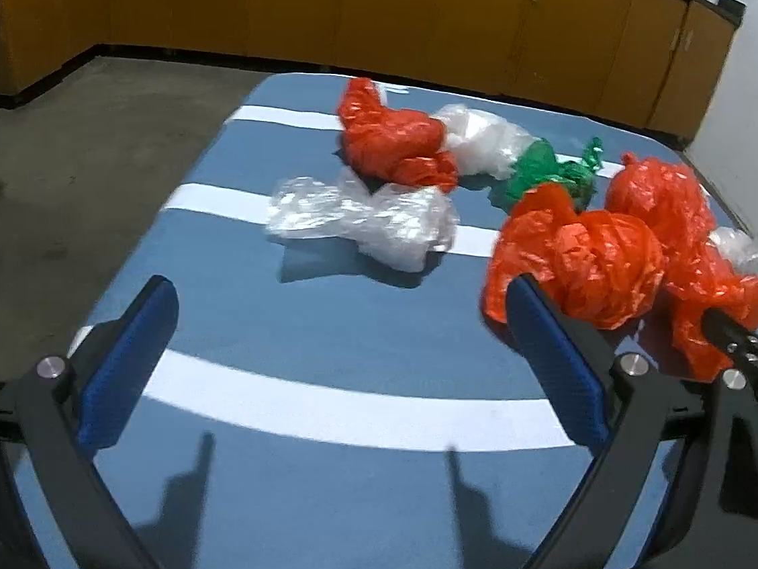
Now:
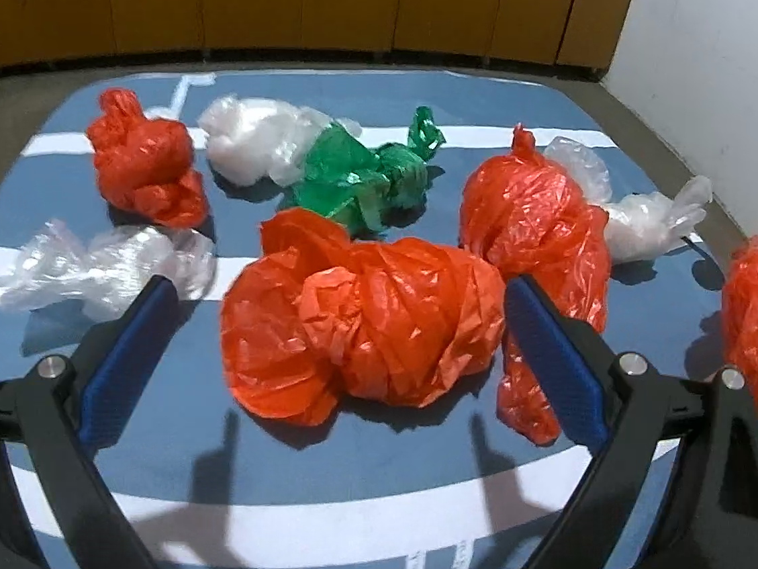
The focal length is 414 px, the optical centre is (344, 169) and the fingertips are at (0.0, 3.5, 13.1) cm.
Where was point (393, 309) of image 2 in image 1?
[616, 248]
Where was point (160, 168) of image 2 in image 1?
[429, 145]
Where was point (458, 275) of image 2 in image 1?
[646, 235]
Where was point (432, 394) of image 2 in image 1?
[622, 319]
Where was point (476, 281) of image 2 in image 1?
[653, 242]
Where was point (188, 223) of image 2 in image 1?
[446, 191]
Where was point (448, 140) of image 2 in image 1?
[601, 168]
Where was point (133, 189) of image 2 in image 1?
[404, 158]
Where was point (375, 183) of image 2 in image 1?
[568, 185]
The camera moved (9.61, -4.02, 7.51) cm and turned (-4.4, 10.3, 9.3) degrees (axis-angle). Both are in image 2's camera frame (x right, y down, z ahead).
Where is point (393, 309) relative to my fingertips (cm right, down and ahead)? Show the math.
In image 1: (616, 248)
Lens distortion: noticeable, but triangulation still works here
Corrected for the turn = (616, 248) rotated by (4.4, -10.3, -9.3) degrees = (524, 175)
Parallax in y = 175 − 309 = -134 px
Pixels from centre = 175 − 169 = 6 px
Depth = (focal length × move down − pixels from centre × move ahead) / parallax = (414 × (-4.02) − 6 × 7.51) / (-134) = (-1664.28 − 45.06) / (-134) = -1709.34 / (-134) = 12.8 cm
Right of the camera ≈ 1.6 cm
Down from the camera ≈ 4.5 cm
Offset = (right, down, depth) − fingertips = (1.6, 4.5, 12.8) − (0.0, 3.5, 13.1) = (1.6, 1.0, -0.3) cm
Between the fingers? yes
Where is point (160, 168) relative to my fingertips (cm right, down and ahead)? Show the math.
In image 1: (429, 145)
Lens distortion: too large to triangulate
Depth by eye ≈ 19.7 cm
Right of the camera ≈ -9.4 cm
Down from the camera ≈ 0.0 cm
Offset = (right, down, depth) − fingertips = (-9.4, 0.0, 19.7) − (0.0, 3.5, 13.1) = (-9.4, -3.5, 6.6) cm
Between the fingers? no
